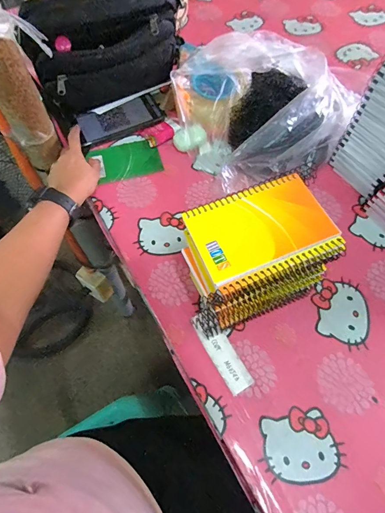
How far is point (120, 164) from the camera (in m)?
0.564
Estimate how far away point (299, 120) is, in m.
0.487
